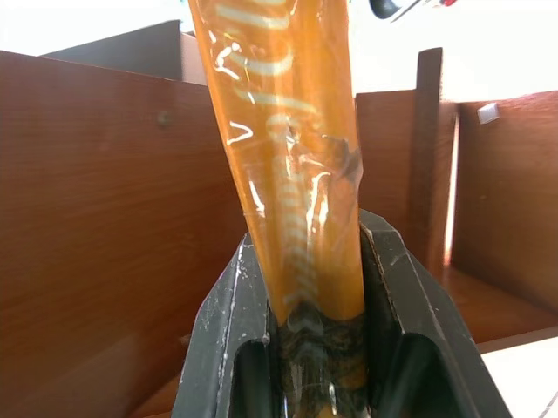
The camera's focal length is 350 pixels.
What's the z-distance of point <272, 397> from the camera?
a. 3.5 centimeters
b. 6.2 centimeters
b.
What depth would a depth sensor at the camera report for point <199, 337>?
a. 3.2 centimeters
b. 1.7 centimeters
c. 0.9 centimeters
d. 6.0 centimeters
d.
Length of the straight line joining point <377, 354> and point <272, 397>?
2.1 centimeters
What distance separates point <270, 239> from the camera?
a. 2.9 centimeters
b. 6.1 centimeters
c. 4.2 centimeters
d. 8.7 centimeters
b.
Looking at this photo, what's the depth of point <394, 367>?
a. 5.9 centimeters
b. 12.1 centimeters
a.
